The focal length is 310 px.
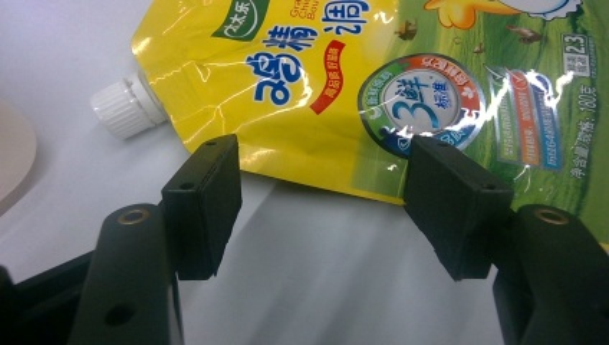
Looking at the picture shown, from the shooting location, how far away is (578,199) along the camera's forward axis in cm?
10.2

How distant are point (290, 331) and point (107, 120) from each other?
9.8 cm

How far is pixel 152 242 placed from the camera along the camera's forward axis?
61mm

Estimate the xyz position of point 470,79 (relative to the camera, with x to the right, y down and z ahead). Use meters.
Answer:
(0.059, -0.033, 0.110)

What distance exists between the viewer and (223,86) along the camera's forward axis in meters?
0.120

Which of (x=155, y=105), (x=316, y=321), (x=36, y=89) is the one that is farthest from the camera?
(x=36, y=89)

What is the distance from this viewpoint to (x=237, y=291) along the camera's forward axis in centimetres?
10.1

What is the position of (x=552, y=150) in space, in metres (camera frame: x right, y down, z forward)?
(0.082, -0.007, 0.102)

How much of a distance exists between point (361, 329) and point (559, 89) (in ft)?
0.345

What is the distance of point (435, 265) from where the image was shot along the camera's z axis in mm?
104

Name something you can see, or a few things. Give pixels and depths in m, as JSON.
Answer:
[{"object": "yellow pouch", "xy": [374, 86], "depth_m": 0.113}]

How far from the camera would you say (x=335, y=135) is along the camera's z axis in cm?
10.9

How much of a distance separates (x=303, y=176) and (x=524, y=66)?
0.088m

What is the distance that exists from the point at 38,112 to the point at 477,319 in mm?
189

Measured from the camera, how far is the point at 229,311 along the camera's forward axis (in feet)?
0.324

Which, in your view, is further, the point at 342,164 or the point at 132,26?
the point at 132,26

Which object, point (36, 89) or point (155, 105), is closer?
point (155, 105)

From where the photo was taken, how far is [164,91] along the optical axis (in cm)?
11.9
